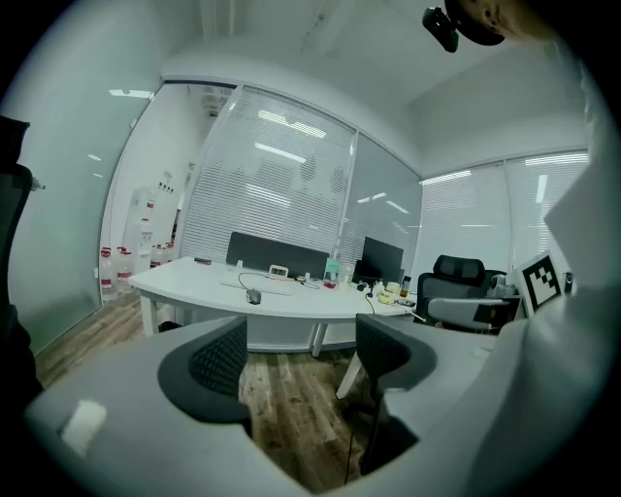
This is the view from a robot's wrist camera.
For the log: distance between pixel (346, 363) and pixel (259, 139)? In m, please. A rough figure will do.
2.18m

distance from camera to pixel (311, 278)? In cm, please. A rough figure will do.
119cm

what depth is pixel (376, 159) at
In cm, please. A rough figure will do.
146cm

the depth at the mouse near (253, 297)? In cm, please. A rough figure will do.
53cm

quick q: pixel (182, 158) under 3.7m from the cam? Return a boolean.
true

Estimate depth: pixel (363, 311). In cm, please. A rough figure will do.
71cm

